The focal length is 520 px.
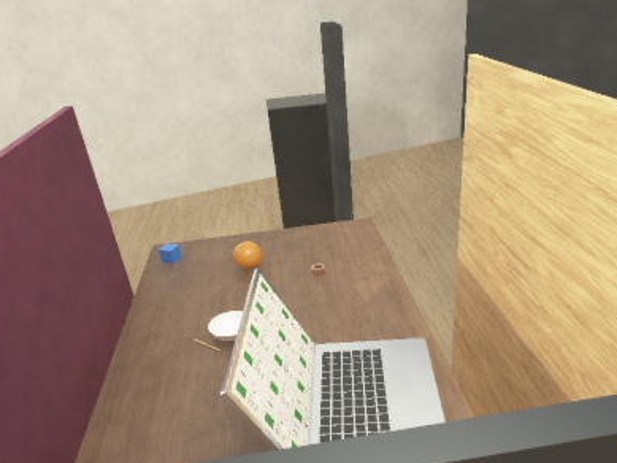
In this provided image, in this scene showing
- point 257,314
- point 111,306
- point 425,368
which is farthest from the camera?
point 111,306

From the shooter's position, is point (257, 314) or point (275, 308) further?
point (275, 308)

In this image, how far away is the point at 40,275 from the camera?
1.031 m

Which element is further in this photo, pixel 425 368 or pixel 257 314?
pixel 425 368

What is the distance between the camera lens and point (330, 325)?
1076 mm

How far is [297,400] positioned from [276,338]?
109mm

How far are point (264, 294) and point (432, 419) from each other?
0.351 m

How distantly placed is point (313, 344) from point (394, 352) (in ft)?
0.513

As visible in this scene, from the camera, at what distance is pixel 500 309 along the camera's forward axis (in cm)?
135.4

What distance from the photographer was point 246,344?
0.757 metres

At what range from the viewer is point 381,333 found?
1033mm

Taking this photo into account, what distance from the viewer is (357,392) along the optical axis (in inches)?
34.09

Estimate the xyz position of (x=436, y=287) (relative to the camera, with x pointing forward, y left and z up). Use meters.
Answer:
(2.751, -0.692, -0.307)

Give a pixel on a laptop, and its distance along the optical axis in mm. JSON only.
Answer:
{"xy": [322, 379], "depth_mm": 905}

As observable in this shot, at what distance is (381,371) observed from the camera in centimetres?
90.8

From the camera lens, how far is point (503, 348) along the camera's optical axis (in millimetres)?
1356

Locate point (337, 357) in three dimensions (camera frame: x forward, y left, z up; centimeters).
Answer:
(96.0, -5.4, -23.9)

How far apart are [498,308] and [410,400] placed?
63.4cm
